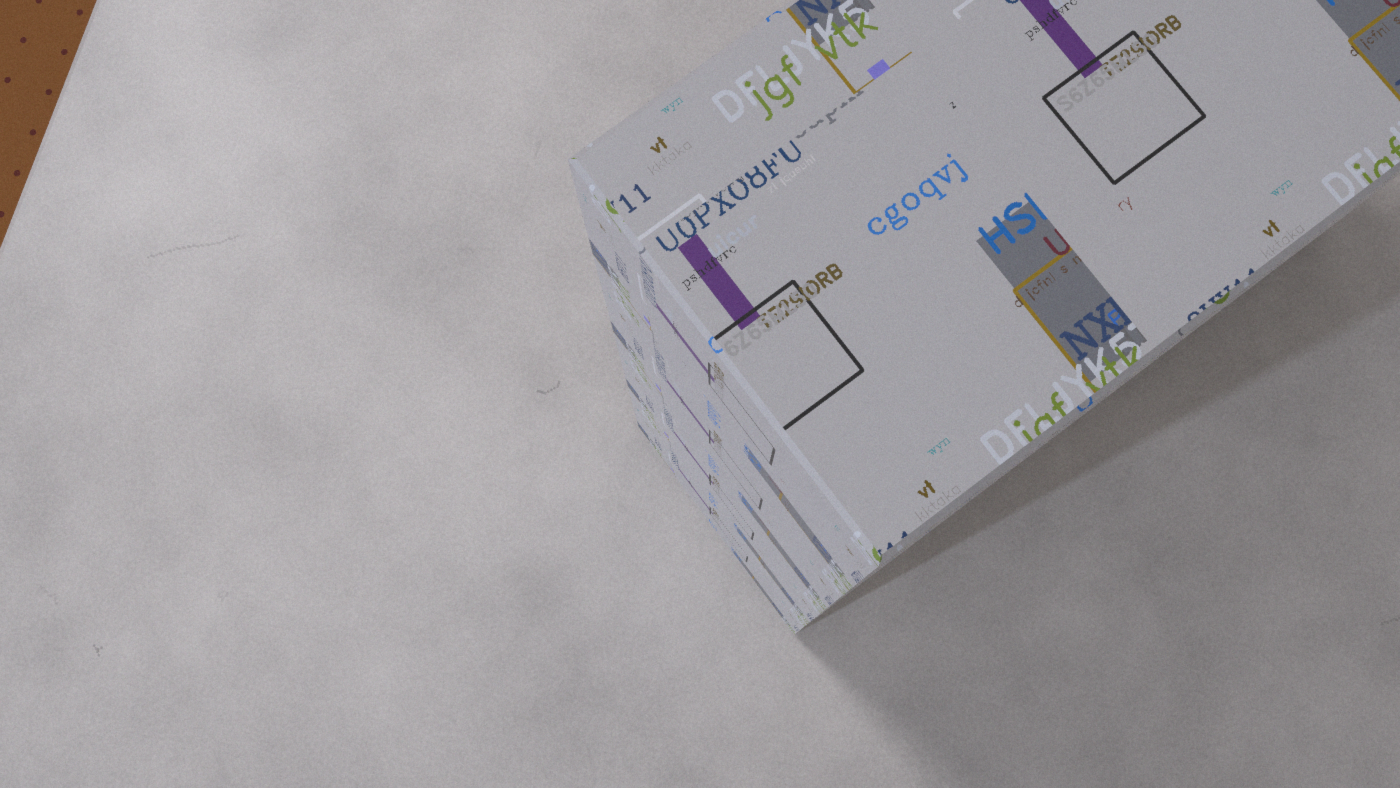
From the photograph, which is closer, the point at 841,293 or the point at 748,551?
the point at 841,293

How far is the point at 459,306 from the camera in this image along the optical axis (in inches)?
15.66

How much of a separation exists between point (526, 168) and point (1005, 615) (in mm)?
155

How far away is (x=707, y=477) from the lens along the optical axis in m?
0.313

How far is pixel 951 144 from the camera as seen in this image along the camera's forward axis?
197mm

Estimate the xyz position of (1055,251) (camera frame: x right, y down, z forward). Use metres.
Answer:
(0.041, -0.017, 0.194)

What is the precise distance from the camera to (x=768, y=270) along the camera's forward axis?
0.637 feet

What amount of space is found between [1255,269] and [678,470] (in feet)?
0.621

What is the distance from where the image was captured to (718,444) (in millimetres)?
257

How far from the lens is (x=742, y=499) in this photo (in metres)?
0.280

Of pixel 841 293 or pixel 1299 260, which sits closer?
pixel 841 293

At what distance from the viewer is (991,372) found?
0.192m

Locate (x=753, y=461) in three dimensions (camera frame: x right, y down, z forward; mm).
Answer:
(7, 9, 230)

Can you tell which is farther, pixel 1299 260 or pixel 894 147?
pixel 1299 260

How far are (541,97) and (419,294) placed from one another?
0.057 m

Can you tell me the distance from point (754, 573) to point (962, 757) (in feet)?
0.213

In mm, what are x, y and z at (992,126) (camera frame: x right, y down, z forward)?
(34, -31, 197)

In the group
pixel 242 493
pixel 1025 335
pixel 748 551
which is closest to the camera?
pixel 1025 335

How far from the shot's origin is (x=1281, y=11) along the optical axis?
0.654 feet

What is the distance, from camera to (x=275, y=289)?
399 millimetres

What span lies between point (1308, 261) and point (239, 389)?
0.255 m

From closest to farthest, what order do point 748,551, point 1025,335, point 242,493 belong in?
point 1025,335 → point 748,551 → point 242,493

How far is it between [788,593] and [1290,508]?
0.137 meters
